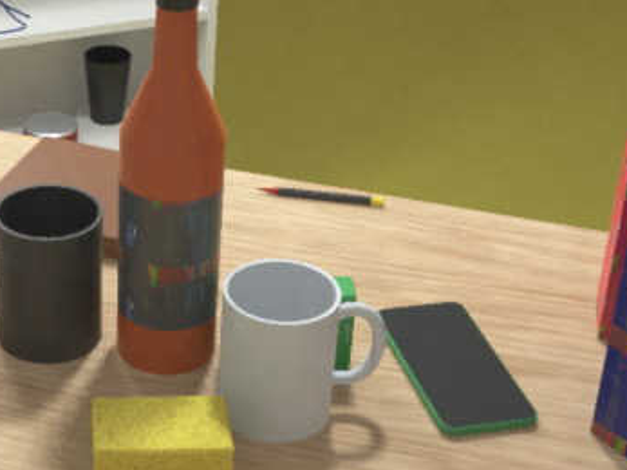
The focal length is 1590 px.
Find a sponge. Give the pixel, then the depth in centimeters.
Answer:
(161, 445), 106.0 centimeters

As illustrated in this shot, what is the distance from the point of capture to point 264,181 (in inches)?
57.08

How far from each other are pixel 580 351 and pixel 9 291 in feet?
1.45

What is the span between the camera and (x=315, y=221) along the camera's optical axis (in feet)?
4.58

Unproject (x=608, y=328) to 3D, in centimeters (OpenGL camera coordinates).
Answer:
(22.6, -7.2, -126.9)

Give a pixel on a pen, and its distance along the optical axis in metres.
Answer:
(326,196), 1.423 metres

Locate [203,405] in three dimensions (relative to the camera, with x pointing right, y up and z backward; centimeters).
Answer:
(-7.6, -11.8, -110.1)

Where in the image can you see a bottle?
(170, 197)

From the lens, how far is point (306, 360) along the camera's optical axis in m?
1.10

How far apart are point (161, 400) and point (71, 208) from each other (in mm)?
188

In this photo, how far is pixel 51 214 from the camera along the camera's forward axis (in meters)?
1.21

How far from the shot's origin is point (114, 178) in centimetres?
139.3

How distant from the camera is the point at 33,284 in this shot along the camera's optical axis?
115.1 centimetres

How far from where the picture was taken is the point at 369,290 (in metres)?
1.31

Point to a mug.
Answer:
(47, 273)

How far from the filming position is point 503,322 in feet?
4.22
